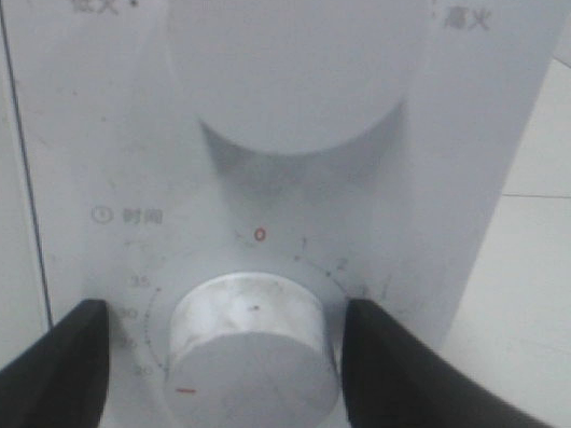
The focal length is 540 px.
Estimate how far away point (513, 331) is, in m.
0.283
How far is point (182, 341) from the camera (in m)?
0.110
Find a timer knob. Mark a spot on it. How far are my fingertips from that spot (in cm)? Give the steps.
Where the fingertips would meet: pixel (227, 336), depth ≈ 12.0 cm
Timer knob: pixel (248, 357), depth ≈ 10.6 cm
Ahead = object depth − fingertip depth = 10.6 − 12.0 = -1.4 cm
Right of the fingertips ≈ 0.4 cm
Down from the fingertips ≈ 0.0 cm
Straight-line distance = √(ahead² + right² + down²) = √((-1.4)² + 0.4² + 0.0²) = 1.5 cm
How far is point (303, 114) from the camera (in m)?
0.079
